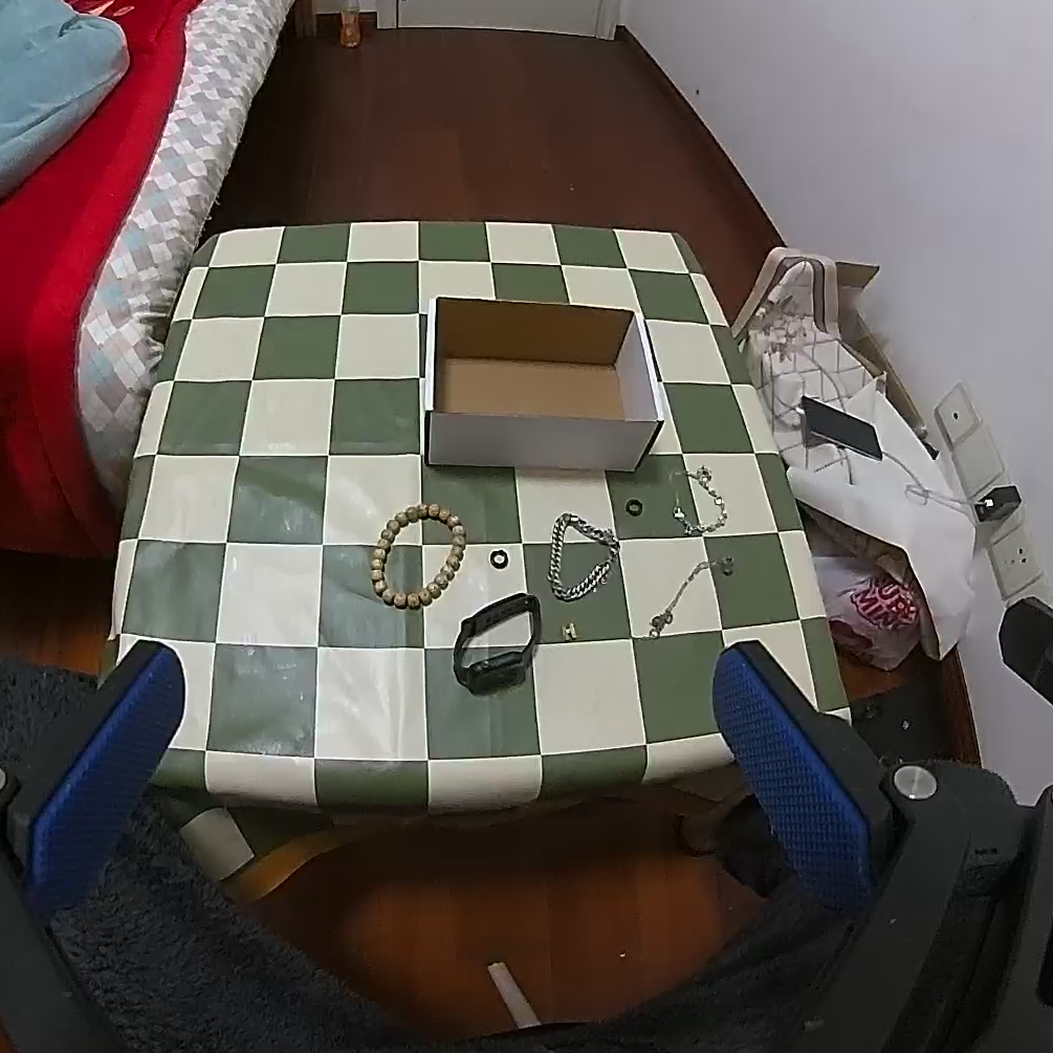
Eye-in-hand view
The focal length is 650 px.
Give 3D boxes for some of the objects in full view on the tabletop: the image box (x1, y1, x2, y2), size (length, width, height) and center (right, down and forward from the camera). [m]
1. white cardboard box: [422, 298, 667, 471], [0.194, 0.140, 0.068], [0.013, -0.116, 0.527] m

